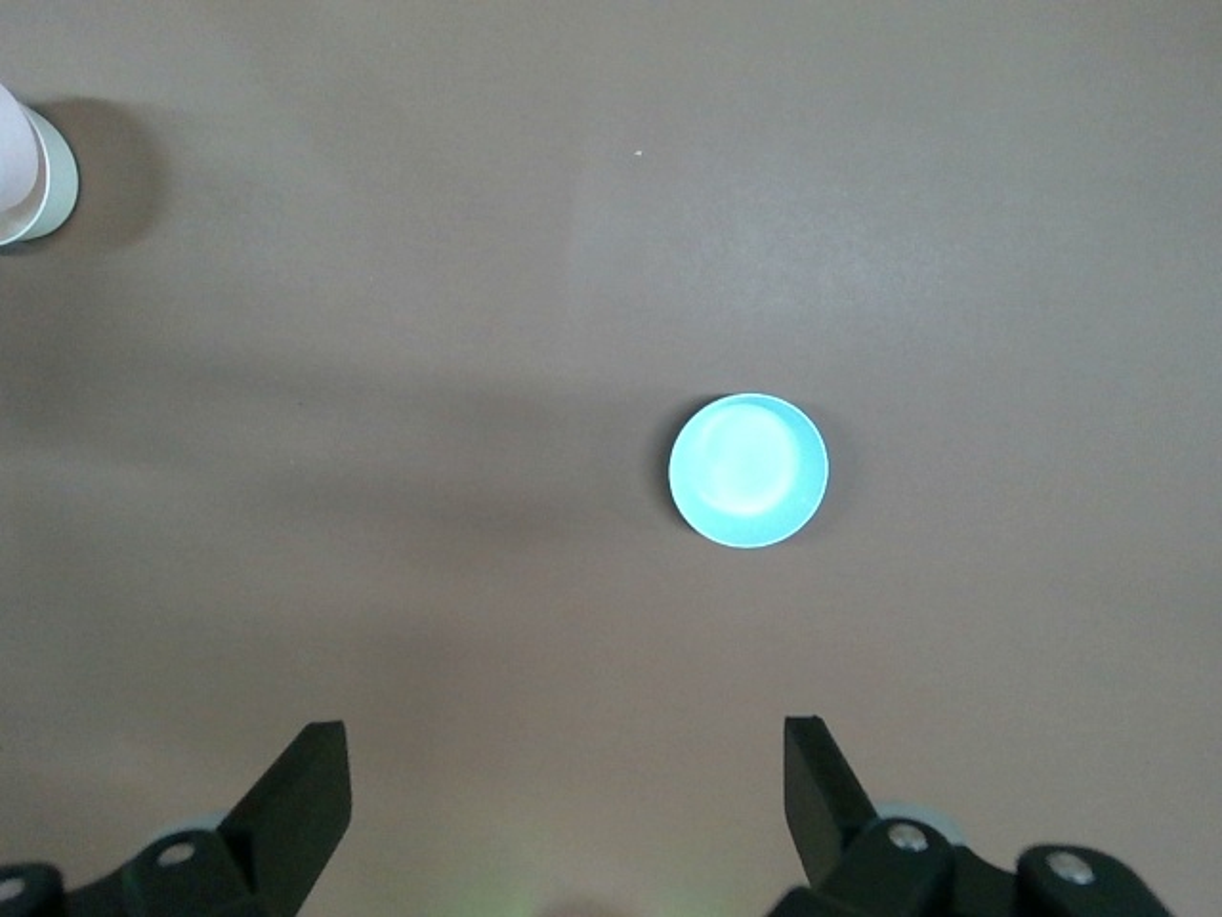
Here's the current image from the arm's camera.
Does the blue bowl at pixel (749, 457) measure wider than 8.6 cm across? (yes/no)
Yes.

